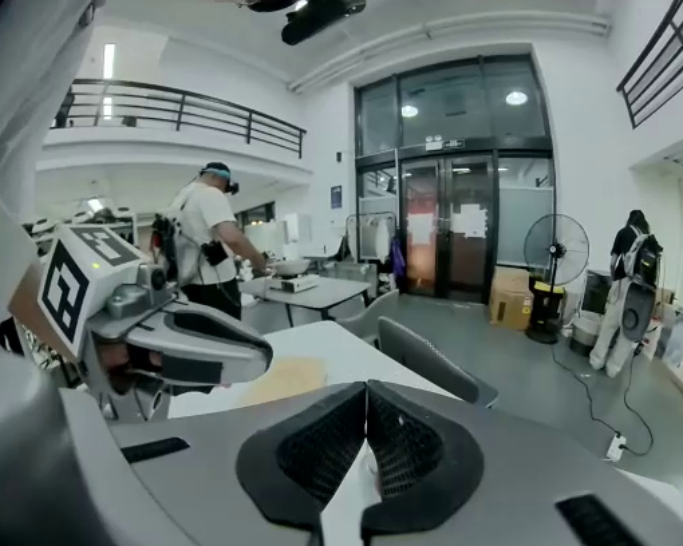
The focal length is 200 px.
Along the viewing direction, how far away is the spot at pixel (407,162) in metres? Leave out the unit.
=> 3.27
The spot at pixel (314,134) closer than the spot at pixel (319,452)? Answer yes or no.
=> no
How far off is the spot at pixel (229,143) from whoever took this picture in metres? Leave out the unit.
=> 3.18
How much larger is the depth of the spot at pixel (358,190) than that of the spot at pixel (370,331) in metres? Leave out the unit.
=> 2.89
